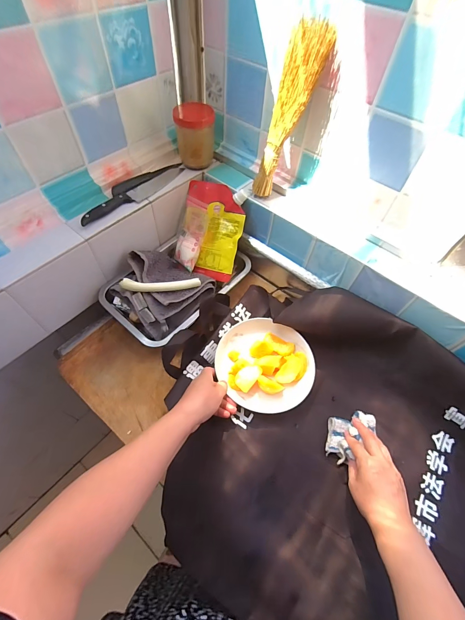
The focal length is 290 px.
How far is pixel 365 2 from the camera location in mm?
380

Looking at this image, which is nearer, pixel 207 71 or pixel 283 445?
pixel 283 445

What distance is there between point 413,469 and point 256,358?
0.320 m

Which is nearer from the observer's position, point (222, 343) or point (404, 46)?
point (404, 46)

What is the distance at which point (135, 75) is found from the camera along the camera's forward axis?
0.537 meters

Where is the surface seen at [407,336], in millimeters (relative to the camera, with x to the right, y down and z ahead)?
(308, 48, 513)

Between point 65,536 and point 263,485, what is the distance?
0.284m

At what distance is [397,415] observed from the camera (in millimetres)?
533

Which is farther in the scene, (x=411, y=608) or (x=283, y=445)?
(x=283, y=445)

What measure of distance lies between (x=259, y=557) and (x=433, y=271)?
0.529 m

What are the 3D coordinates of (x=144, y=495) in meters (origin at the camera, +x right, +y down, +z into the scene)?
(-0.103, 0.217, 0.341)

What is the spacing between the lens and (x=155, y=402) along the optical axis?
1.740 feet

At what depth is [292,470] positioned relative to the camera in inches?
18.46

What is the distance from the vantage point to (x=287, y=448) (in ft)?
1.591

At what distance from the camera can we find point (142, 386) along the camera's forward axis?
21.30 inches

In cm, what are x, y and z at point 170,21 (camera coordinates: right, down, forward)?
(-11.3, -52.4, 52.9)

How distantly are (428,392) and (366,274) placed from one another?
0.788ft

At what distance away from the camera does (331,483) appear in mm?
466

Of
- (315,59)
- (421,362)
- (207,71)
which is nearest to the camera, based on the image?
(315,59)

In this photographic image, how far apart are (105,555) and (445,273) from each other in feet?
1.993

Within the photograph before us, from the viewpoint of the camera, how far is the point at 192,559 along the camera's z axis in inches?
16.67

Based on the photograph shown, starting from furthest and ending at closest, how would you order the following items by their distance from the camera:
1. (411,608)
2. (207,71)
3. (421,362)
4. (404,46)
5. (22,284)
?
(207,71) → (421,362) → (22,284) → (404,46) → (411,608)

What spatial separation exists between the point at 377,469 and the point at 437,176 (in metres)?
0.439
